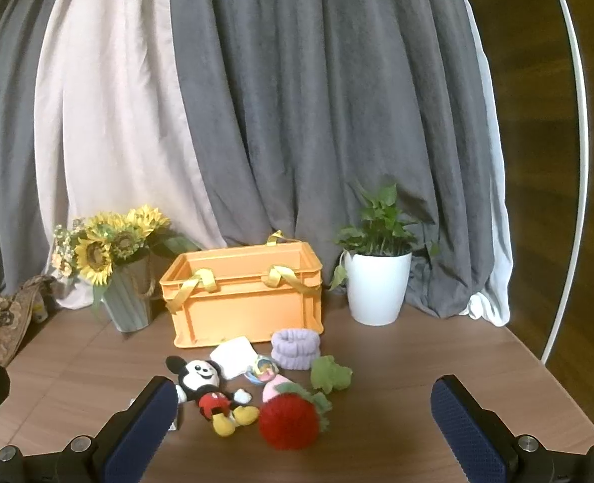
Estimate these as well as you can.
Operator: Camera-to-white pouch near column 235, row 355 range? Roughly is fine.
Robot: 0.50 metres
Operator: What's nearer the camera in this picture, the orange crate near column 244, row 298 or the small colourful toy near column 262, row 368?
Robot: The small colourful toy
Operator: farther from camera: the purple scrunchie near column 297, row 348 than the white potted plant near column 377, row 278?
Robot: No
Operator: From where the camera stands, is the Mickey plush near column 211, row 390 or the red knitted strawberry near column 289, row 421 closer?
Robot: The red knitted strawberry
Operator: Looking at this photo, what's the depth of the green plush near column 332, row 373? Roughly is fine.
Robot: 0.41 metres
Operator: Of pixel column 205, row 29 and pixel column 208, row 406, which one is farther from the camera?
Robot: Pixel column 205, row 29
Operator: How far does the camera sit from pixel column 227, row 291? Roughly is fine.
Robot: 0.51 metres
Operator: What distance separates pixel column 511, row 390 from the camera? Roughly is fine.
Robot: 0.36 metres
